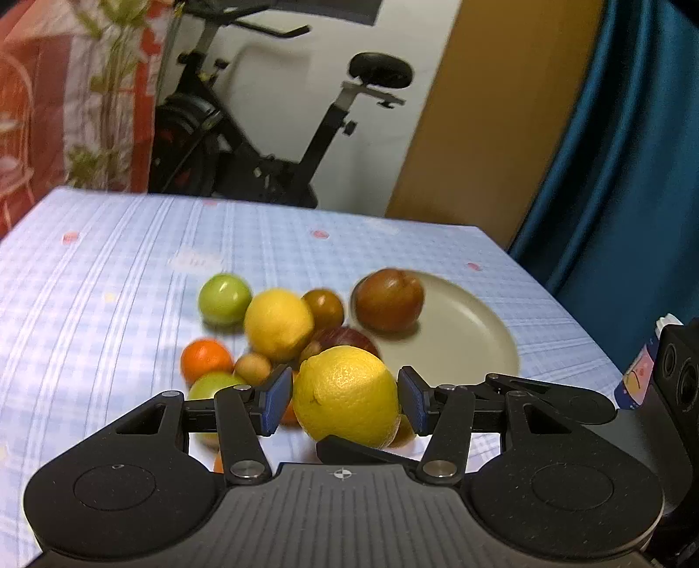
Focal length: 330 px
In this picture, how far from the camera is the yellow lemon at 347,396 (m)? Reply in plain English.
Somewhere near 0.135 m.

Estimate, in the real 3D scene, the distance from the blue checked cloth at 109,271 to the beige plate at 463,337. Report lengths in m. Reply in plain English.
roughly 0.398 m

Under 0.1 m from the camera, the blue checked cloth at 109,271?
No.

Looking at this photo, is the beige plate at 463,337 farther from the camera than the spot at pixel 264,238?
No.

How far is the spot at pixel 423,369 from where the picture was taken (m)? Reply in plain English.
0.298 m, roughly.

Determine whether the spot at pixel 265,244 or the spot at pixel 379,61 is closer to the camera. Reply in plain English.
Going with the spot at pixel 265,244.

how far between the spot at pixel 379,61 and the yellow lemon at 347,396
Report lengths in m. Reply in plain English.
It comes to 0.882 m.

What depth would a depth sensor at the camera report for the spot at pixel 279,113 (m)? Reply in plain English.
Maybe 1.172 m.

